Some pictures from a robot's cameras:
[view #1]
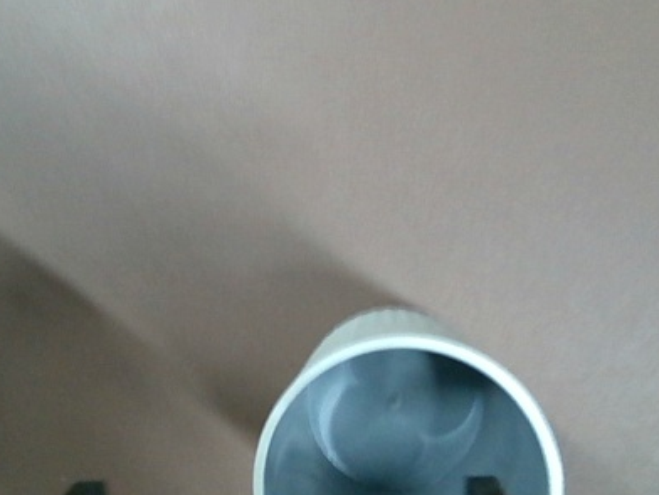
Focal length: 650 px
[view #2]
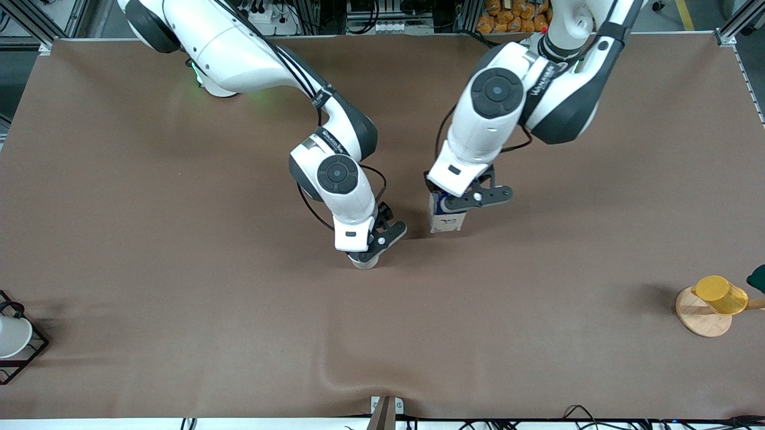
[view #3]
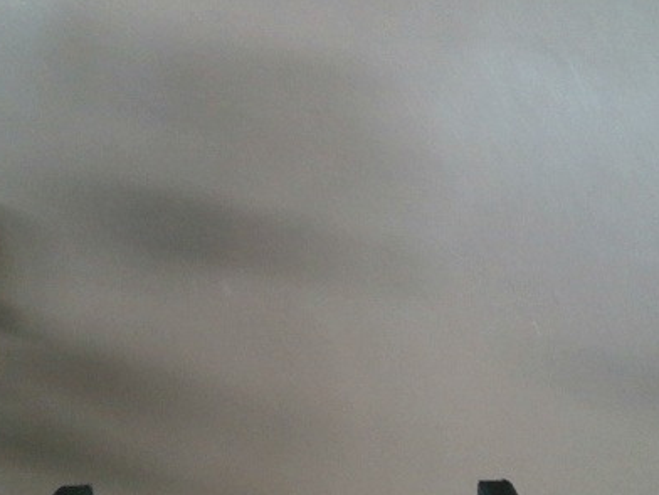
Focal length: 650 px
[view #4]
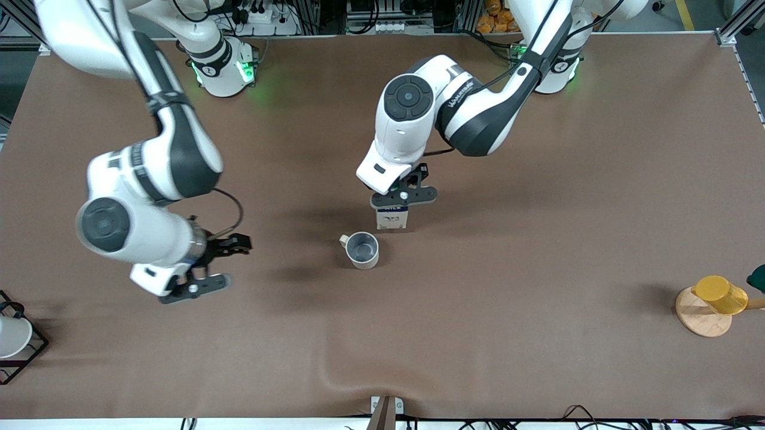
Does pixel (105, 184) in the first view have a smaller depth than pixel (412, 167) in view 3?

Yes

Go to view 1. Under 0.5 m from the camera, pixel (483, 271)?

Yes

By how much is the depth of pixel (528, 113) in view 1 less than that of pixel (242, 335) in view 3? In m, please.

0.128 m

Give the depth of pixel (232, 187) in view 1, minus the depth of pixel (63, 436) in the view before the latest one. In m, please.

-0.145 m

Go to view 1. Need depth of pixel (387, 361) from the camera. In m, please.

Approx. 0.259 m

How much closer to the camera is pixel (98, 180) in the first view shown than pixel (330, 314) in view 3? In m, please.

0.106 m

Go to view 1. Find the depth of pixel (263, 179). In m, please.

Approx. 0.270 m

